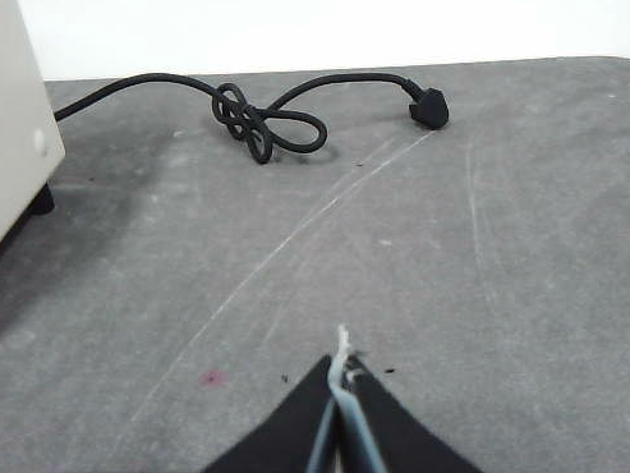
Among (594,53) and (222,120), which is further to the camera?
(594,53)

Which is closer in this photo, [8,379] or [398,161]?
[8,379]

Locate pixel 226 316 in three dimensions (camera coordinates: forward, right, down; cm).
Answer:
(32.5, -5.0, 4.5)

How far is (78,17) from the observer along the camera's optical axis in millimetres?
698

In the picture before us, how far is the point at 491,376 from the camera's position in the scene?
0.276m

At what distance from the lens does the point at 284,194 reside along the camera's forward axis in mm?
449

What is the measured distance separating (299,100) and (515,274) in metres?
0.362

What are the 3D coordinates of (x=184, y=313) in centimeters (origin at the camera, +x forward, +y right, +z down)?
(33.0, -7.4, 4.4)

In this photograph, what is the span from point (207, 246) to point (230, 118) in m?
0.181

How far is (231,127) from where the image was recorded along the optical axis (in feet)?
1.772

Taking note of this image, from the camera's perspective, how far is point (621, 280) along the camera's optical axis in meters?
0.333

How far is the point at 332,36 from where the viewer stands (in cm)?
71.1

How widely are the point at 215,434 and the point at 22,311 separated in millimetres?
155

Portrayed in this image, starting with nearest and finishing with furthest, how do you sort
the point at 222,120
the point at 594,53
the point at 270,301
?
1. the point at 270,301
2. the point at 222,120
3. the point at 594,53

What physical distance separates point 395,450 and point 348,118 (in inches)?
20.48

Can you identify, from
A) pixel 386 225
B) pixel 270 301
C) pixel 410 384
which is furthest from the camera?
pixel 386 225

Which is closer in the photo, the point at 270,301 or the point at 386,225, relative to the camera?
the point at 270,301

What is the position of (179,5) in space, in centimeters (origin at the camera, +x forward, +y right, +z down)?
(69.0, -15.6, -26.8)

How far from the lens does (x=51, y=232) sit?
416 mm

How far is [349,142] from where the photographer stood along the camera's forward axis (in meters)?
0.531

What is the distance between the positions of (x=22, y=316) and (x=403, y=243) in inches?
9.15

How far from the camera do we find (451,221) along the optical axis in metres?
0.402

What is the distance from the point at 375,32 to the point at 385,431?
683 millimetres
